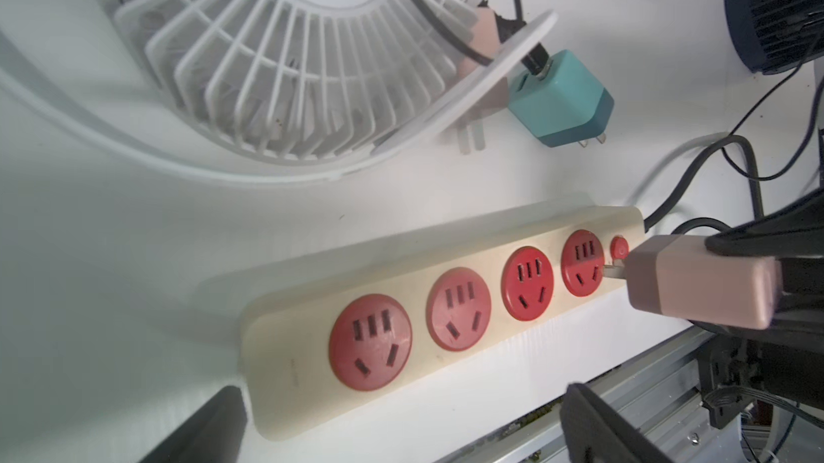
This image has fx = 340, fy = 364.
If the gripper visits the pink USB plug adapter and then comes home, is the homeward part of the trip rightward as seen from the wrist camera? no
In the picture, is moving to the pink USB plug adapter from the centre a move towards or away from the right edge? towards
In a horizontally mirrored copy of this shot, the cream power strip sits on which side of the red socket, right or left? right
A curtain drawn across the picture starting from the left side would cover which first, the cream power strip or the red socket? the cream power strip
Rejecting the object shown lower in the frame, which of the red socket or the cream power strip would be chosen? the red socket
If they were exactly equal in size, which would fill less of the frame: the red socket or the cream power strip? the red socket
